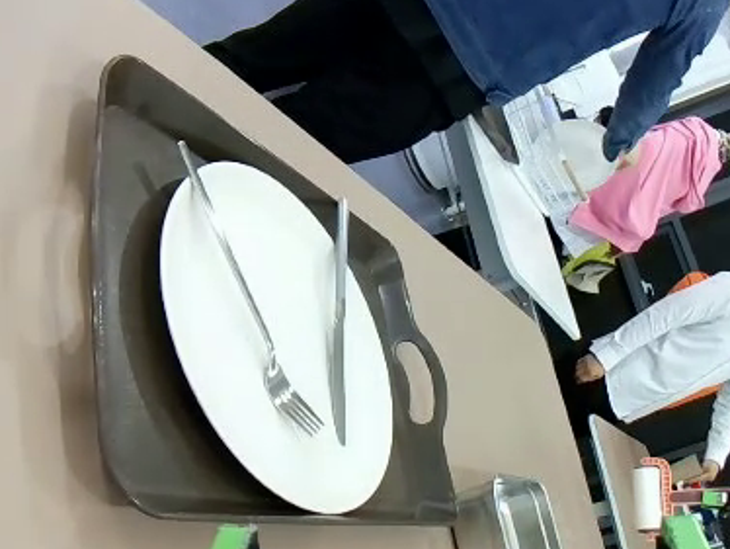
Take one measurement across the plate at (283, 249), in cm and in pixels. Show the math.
Actual span ≈ 24.8 cm
Edge pixels: (200, 169), (351, 509)
Span in pixels = √((351 - 200)² + (509 - 169)²) = 372 px
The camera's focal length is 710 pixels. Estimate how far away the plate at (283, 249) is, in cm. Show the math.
Distance = focal length × actual span / span in pixels = 710 × 24.8 / 372 = 47.3 cm
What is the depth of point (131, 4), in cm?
45.1
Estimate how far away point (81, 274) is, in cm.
34.0
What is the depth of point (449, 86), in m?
1.175
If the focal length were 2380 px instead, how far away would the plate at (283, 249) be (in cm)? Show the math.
Distance = focal length × actual span / span in pixels = 2380 × 24.8 / 372 = 158.7 cm
